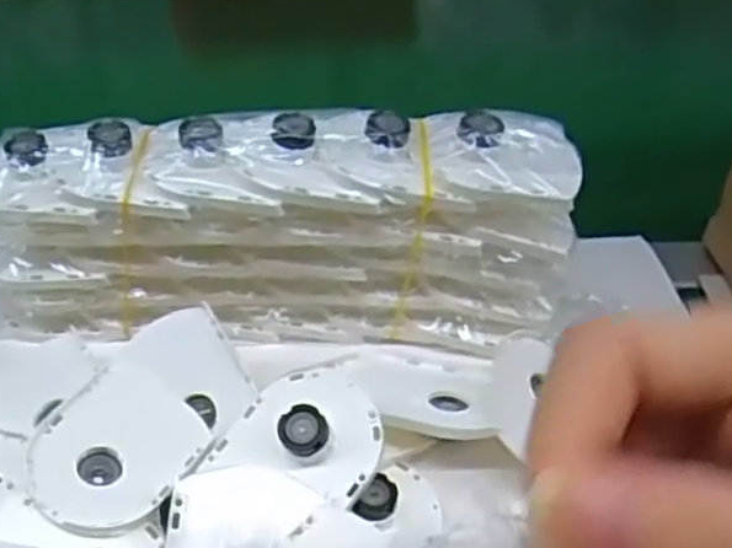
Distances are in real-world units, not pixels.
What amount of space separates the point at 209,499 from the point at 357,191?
144mm

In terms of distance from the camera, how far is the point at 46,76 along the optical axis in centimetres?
257.1

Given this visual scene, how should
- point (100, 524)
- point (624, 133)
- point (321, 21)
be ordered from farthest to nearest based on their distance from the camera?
point (321, 21), point (624, 133), point (100, 524)

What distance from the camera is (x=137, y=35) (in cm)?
254.4

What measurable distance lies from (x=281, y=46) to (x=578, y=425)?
2.495 m

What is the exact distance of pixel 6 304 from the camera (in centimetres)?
42.1

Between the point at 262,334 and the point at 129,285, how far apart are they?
71 mm

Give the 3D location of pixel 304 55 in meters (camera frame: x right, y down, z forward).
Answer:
(-0.186, -0.634, 2.516)

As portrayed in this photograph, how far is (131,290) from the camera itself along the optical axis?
0.398 m

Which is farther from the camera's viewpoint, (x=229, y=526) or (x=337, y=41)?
(x=337, y=41)

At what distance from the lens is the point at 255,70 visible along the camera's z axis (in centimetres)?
258.3

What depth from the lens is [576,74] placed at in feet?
6.858

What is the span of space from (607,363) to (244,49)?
2540mm

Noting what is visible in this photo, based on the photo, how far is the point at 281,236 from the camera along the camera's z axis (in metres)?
0.382

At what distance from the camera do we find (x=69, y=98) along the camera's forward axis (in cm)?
262.9

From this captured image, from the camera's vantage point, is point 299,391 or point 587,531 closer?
point 587,531

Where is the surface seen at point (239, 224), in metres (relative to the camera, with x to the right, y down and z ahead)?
(-0.057, -0.022, 0.378)

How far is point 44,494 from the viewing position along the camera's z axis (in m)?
0.311

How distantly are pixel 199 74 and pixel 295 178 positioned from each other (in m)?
2.369

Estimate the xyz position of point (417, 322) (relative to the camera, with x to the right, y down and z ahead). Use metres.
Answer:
(0.024, 0.024, 0.419)

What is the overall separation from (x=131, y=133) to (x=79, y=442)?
14.0 cm

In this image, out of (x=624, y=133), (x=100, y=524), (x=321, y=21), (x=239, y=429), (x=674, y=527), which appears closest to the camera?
(x=674, y=527)
